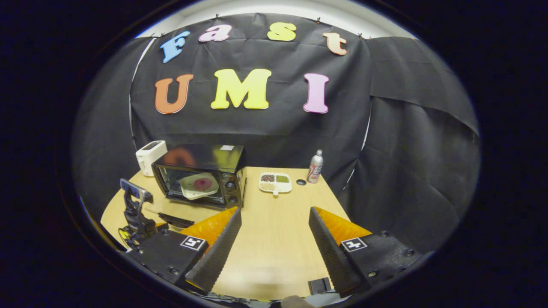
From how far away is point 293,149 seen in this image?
829 mm

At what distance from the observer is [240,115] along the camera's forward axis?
0.728 m

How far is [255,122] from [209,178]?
43.7cm

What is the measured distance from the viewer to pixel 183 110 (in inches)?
26.23

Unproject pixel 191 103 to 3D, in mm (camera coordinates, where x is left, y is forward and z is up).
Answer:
(515, 661, 373)

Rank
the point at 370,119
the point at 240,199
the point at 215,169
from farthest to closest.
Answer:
the point at 370,119 > the point at 240,199 > the point at 215,169

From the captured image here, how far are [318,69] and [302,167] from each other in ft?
2.416

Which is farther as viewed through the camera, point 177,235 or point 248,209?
point 248,209

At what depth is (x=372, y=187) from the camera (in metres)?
0.716

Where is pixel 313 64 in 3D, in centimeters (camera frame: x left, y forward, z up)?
(-23.4, 62.0, 63.7)

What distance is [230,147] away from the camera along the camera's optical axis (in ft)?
1.810

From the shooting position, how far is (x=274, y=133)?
0.782 m

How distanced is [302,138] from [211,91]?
637mm

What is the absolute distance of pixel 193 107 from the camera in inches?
26.50

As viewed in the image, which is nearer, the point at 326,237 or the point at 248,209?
the point at 326,237

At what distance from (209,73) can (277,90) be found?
1.463 feet

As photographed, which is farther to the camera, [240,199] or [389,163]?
[389,163]

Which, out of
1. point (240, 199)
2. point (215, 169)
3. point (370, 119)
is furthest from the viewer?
point (370, 119)

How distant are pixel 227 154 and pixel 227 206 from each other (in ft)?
0.708

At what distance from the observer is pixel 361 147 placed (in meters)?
0.833

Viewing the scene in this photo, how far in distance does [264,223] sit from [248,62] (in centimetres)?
91.8

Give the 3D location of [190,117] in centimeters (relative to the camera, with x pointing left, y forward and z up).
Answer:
(52.2, 69.6, 28.0)

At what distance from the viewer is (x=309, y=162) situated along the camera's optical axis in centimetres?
87.2
